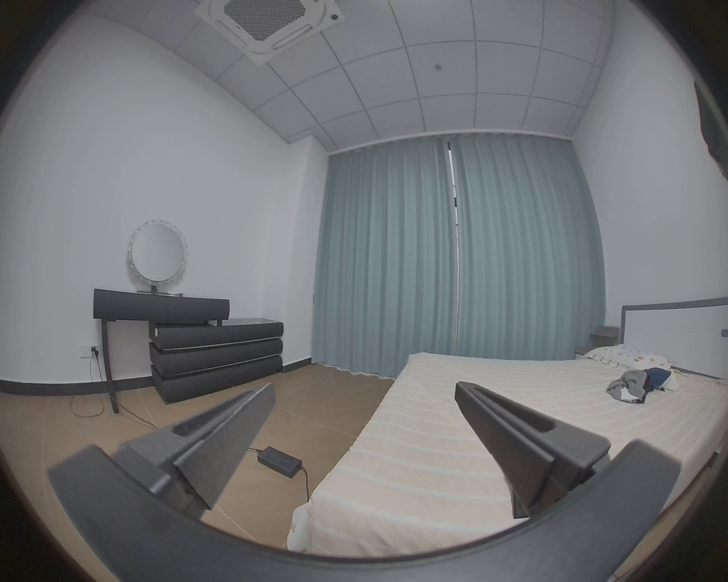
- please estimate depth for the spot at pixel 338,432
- 106 centimetres
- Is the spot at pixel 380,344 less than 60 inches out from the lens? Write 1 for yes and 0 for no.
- 0
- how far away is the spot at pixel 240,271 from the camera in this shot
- 184 centimetres
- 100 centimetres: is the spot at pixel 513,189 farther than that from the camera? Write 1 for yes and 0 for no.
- 1
